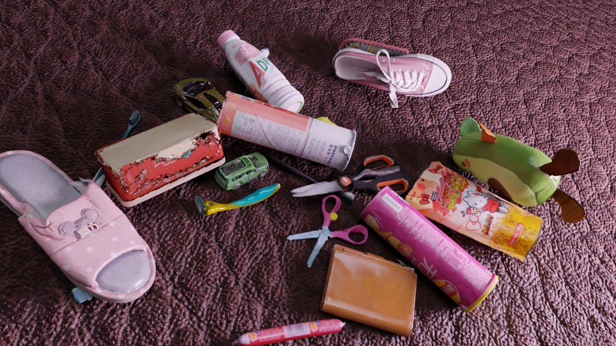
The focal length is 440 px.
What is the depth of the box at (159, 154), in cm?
65.1
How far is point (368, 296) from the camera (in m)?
0.620
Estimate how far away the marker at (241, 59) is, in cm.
86.4
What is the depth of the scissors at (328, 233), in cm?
68.5
